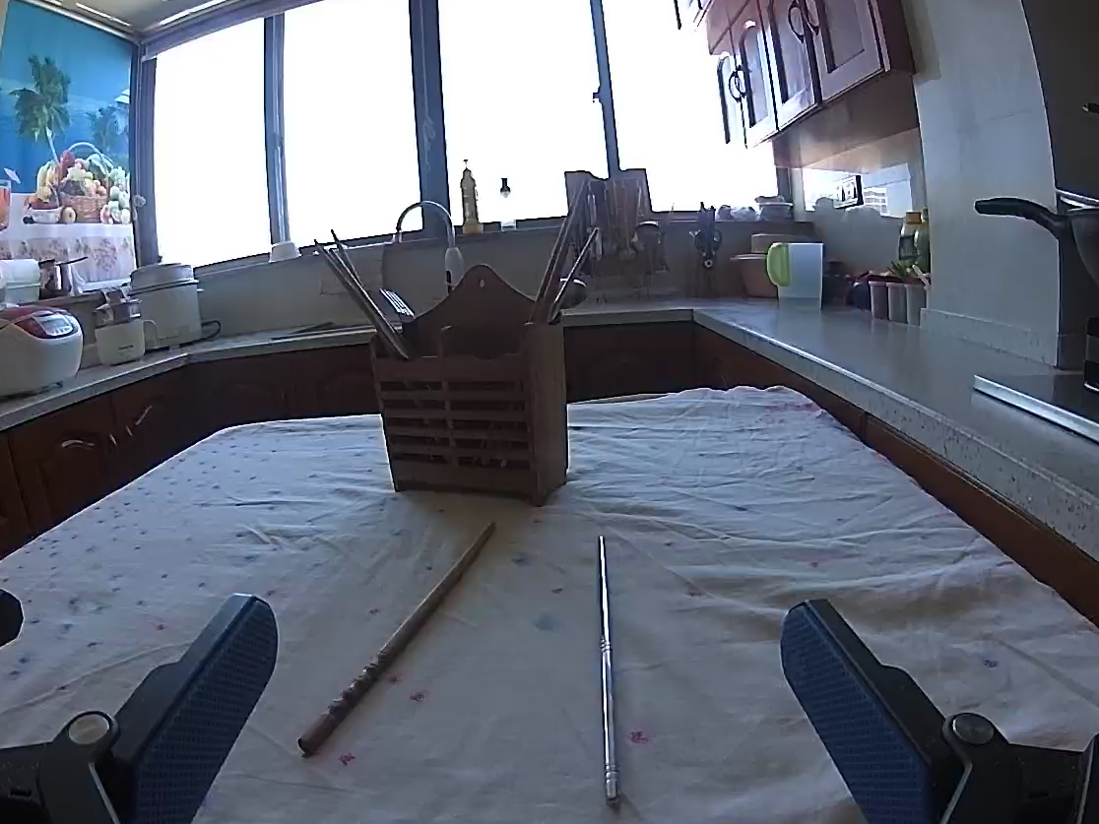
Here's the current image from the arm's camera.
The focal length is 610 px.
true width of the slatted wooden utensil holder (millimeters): 158
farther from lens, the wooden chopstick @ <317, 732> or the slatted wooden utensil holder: slatted wooden utensil holder
